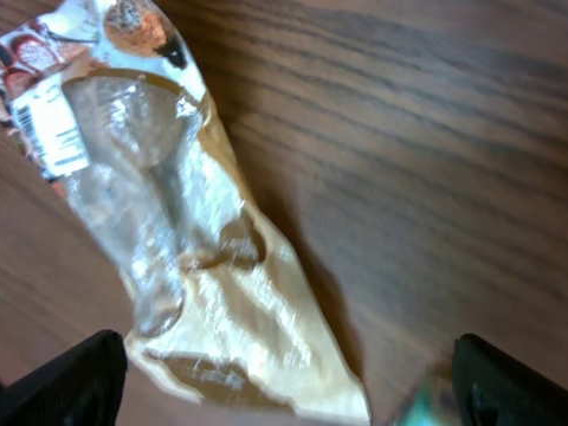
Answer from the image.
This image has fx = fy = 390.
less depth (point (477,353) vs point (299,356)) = point (477,353)
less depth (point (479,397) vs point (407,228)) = point (479,397)
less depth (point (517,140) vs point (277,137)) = point (517,140)
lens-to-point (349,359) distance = 18.2 cm
